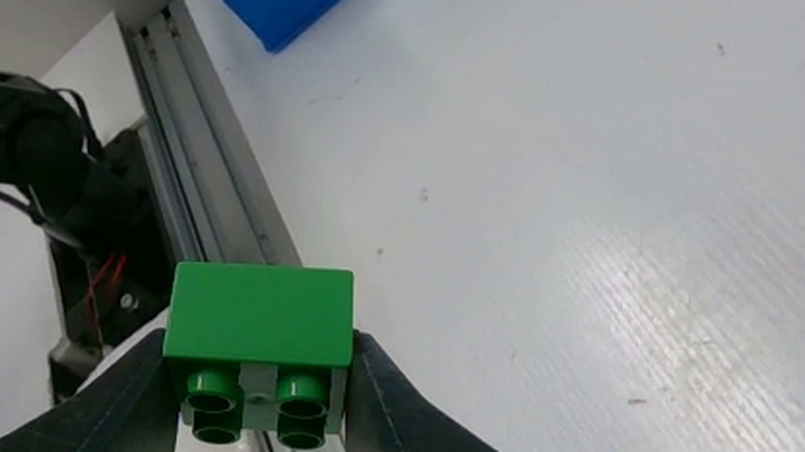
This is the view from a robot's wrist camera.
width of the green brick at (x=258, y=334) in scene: 3.1 cm.
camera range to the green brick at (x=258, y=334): 12.8 cm.
